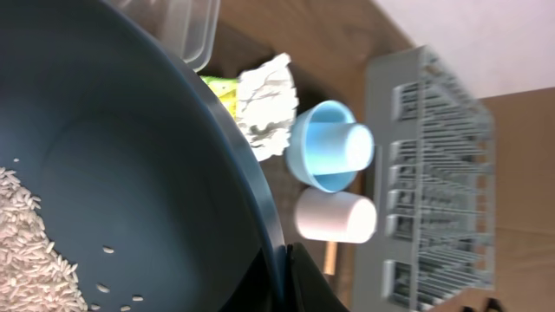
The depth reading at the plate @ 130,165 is 4.7 inches.
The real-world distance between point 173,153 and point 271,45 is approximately 11.5 inches.
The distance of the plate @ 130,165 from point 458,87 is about 25.7 inches.
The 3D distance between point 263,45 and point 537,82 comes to 33.0 inches.
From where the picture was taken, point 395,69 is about 18.8 inches away.
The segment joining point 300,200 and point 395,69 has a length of 11.2 inches.
